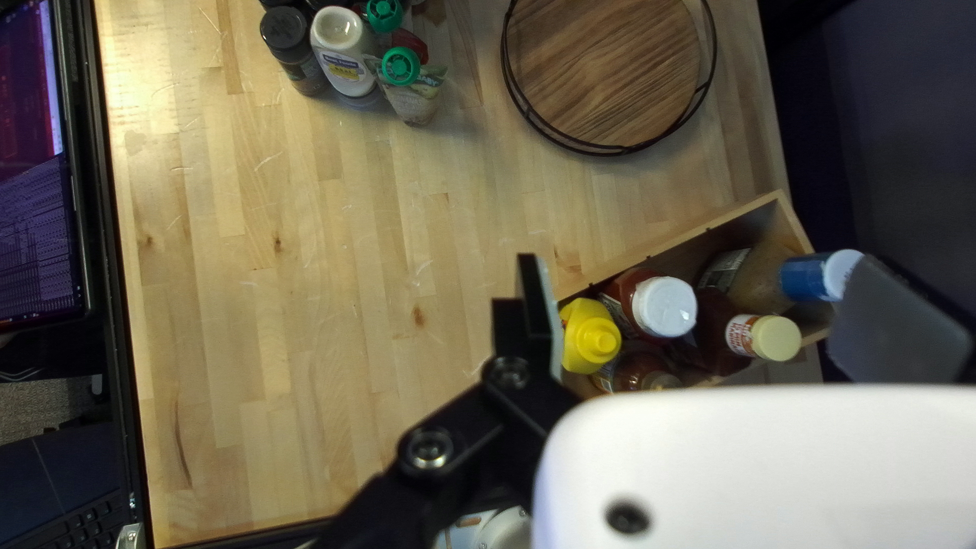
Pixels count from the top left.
(1) To grasp the green cap at column 401, row 61, what opening width is needed?
Solution: ~33 mm
(2) Given the printed label at column 740, row 325 and the round wooden tray at column 601, row 58, return the one farther from the camera.
Solution: the round wooden tray
(3) Can you estimate how far the printed label at column 740, row 325 is from the green cap at column 401, row 61?
Solution: ~362 mm
